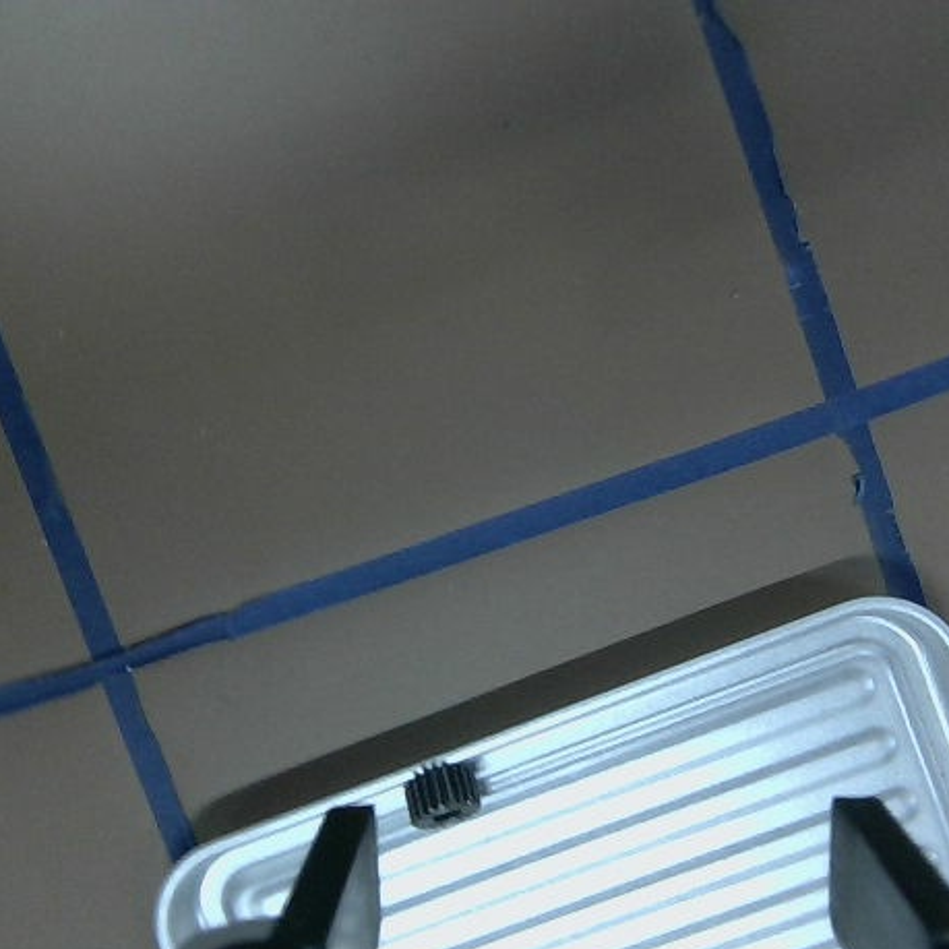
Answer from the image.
Quick check: fingertips to the silver ribbed tray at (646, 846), along the approach axis, how far? I need it in cm.
Answer: about 13.1 centimeters
For the fingers to point straight at the silver ribbed tray, how much horizontal and vertical travel is needed? I need it in cm.
Answer: right by 2.4 centimeters, down by 6.6 centimeters
